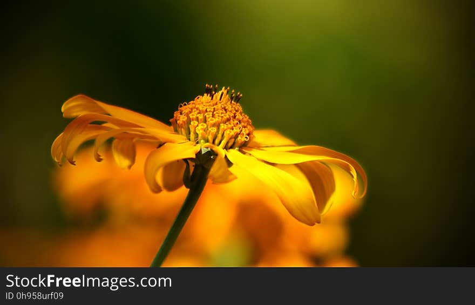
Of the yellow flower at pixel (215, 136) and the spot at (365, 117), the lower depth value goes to the yellow flower at pixel (215, 136).
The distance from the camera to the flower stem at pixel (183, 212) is 188 mm.
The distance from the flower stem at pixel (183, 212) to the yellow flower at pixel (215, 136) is 22 mm.
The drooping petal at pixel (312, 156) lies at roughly 199 mm from the camera.
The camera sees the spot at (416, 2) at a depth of 287 mm.
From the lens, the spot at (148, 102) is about 267 mm away.
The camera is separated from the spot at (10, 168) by 258 mm.
